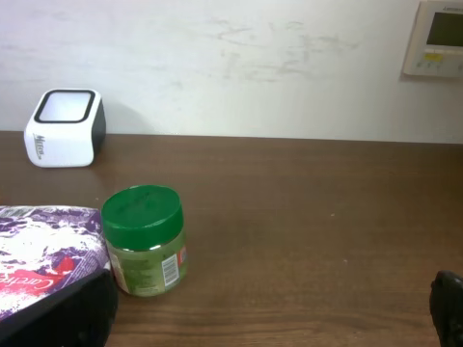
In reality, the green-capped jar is 6 centimeters wide.
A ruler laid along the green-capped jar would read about 10 centimeters.
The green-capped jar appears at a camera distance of 27 centimeters.
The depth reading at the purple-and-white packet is 25 centimeters.
